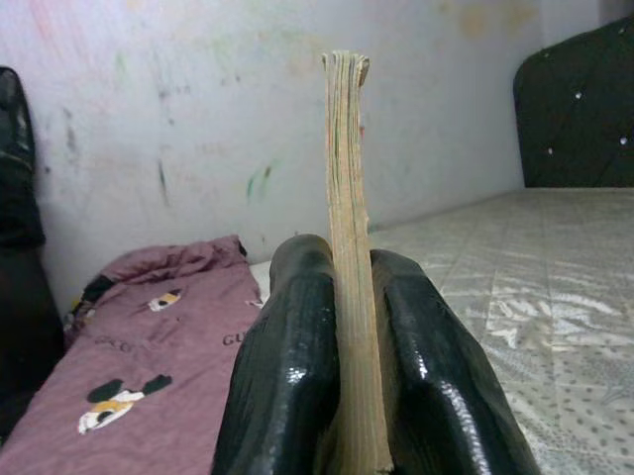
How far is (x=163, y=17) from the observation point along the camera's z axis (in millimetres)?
1263

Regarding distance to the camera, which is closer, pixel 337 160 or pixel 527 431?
pixel 337 160

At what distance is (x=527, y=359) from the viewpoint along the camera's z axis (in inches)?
20.68

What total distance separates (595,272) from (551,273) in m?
0.07

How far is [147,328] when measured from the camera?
87.6 cm

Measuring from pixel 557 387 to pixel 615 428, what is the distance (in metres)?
0.07

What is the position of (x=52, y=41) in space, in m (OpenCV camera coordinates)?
(-0.791, -0.577, 1.179)

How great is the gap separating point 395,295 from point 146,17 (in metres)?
1.47

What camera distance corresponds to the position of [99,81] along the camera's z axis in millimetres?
1228

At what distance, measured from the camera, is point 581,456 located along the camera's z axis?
1.195 feet

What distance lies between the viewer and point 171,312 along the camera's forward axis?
95.4cm

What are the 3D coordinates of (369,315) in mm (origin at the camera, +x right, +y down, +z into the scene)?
(10, 16, 80)

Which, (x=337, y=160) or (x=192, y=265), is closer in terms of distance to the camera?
(x=337, y=160)

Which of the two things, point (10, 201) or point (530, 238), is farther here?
point (530, 238)

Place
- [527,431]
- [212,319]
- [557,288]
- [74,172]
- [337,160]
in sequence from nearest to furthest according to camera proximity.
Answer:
[337,160] < [527,431] < [557,288] < [212,319] < [74,172]

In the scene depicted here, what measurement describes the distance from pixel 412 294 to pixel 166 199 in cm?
136.1

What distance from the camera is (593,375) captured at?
467 mm

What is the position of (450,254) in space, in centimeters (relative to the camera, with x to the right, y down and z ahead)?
(33.8, 4.8, 104.1)

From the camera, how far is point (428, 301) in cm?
7.1

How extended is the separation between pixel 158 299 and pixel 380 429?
1.10 m

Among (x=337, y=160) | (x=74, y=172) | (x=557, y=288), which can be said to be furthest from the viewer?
(x=74, y=172)

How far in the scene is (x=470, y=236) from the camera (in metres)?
1.20

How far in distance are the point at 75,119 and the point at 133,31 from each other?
32.7cm
